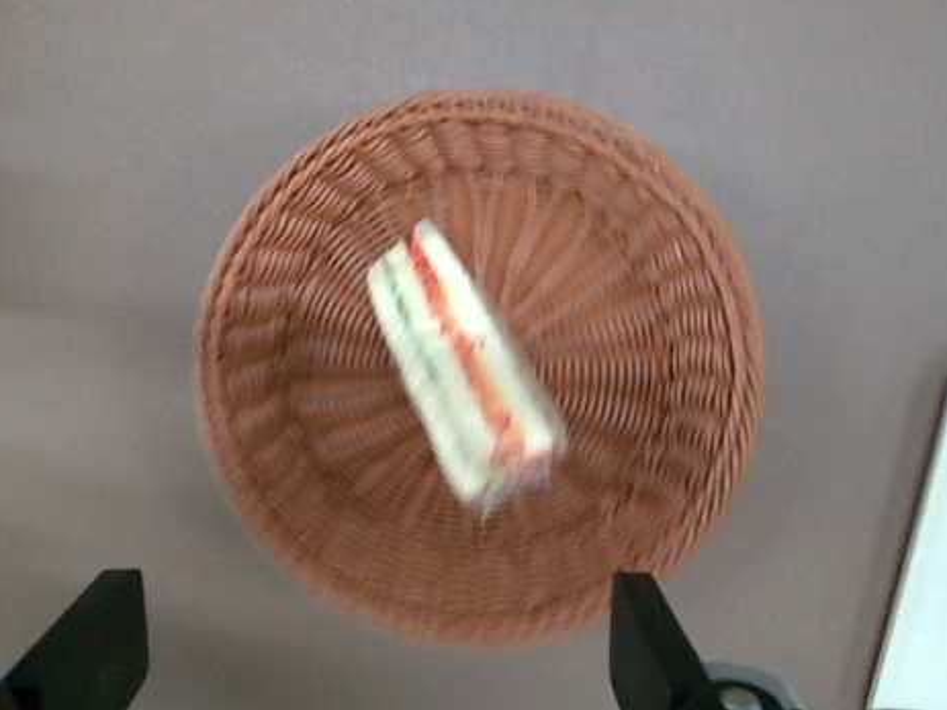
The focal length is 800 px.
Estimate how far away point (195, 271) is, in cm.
46.7
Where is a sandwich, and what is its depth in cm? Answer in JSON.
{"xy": [463, 365], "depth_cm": 36.7}
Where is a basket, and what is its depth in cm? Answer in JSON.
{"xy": [297, 445], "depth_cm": 46.4}
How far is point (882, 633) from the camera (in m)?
0.477
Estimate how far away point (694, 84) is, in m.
0.437
